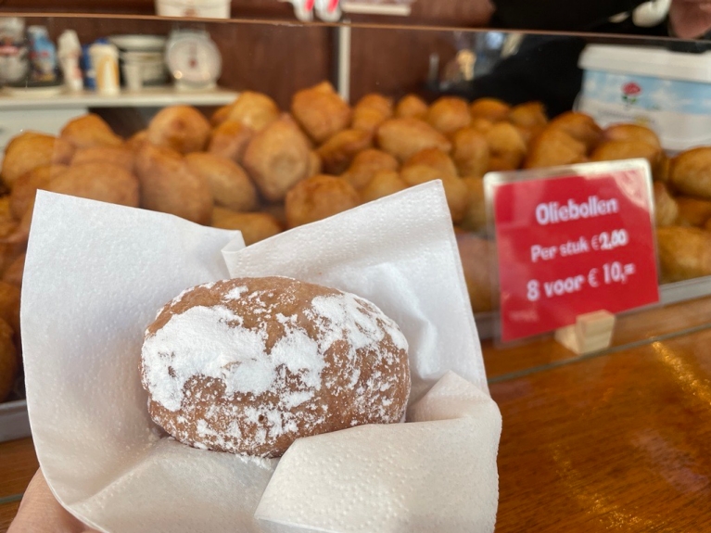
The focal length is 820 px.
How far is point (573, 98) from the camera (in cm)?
69.2
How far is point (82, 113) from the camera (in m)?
0.50
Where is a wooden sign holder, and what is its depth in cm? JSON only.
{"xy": [588, 333], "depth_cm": 58.9}
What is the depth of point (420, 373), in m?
0.48
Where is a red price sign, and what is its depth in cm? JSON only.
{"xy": [573, 245], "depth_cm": 59.8}
